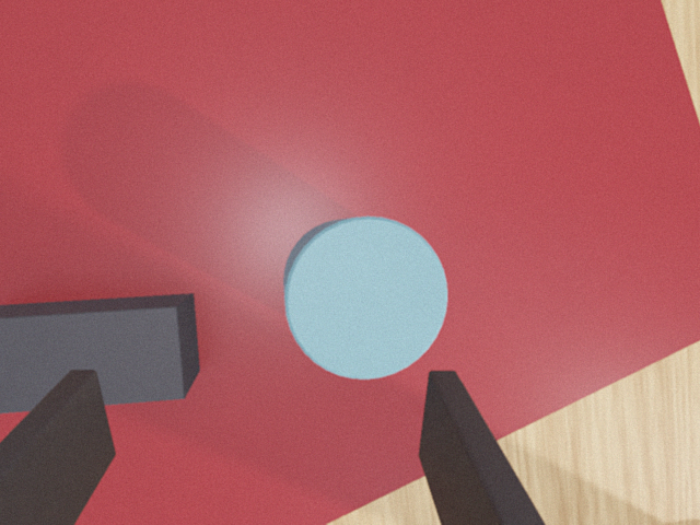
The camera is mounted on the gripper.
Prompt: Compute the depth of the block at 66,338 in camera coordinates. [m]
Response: 0.141 m.

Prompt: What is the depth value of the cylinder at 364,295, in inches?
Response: 5.6 in.

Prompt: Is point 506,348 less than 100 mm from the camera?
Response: No.

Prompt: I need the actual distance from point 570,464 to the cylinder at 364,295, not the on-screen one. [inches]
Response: 7.2 in.

